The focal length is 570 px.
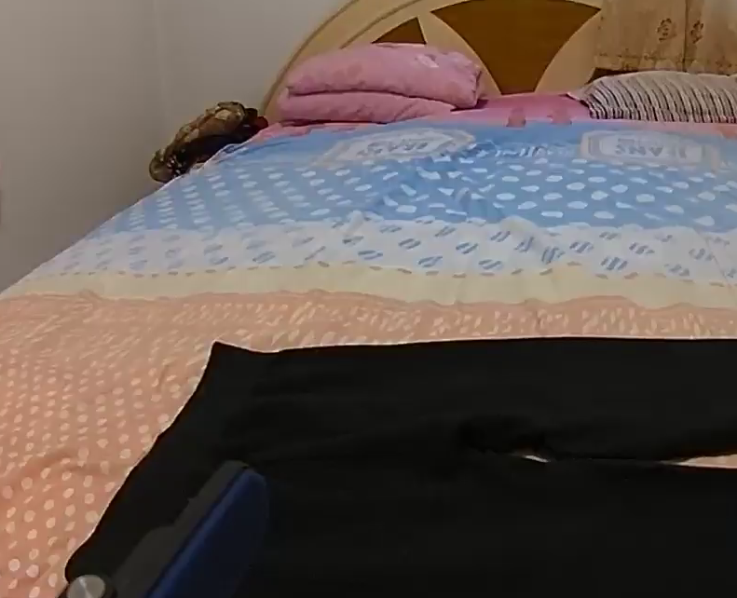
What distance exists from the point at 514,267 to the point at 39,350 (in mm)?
548

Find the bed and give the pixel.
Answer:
[6,414]

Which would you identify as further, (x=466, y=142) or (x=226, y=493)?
(x=466, y=142)

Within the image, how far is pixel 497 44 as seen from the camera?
1767 millimetres

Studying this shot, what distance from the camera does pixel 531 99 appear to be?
67.38 inches

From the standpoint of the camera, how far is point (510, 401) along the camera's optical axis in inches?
14.16

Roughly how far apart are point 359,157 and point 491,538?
0.990 meters

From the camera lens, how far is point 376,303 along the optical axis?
0.574m

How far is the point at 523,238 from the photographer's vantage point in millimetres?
677

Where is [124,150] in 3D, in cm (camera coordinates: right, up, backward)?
(-99.3, 57.2, -207.6)

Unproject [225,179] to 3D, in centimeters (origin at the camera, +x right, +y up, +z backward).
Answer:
(-30.7, 24.7, -116.3)

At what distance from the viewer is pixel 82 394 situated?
1.597 ft

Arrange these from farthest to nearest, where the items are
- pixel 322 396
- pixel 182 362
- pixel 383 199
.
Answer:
pixel 383 199 → pixel 182 362 → pixel 322 396

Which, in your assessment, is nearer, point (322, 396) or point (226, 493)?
point (226, 493)

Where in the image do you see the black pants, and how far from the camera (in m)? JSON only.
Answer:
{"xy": [518, 554], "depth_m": 0.259}

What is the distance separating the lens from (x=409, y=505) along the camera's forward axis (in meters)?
0.304

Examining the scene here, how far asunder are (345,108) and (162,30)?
1177 millimetres

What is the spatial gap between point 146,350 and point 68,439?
0.142m

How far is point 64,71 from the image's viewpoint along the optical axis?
5.578 ft
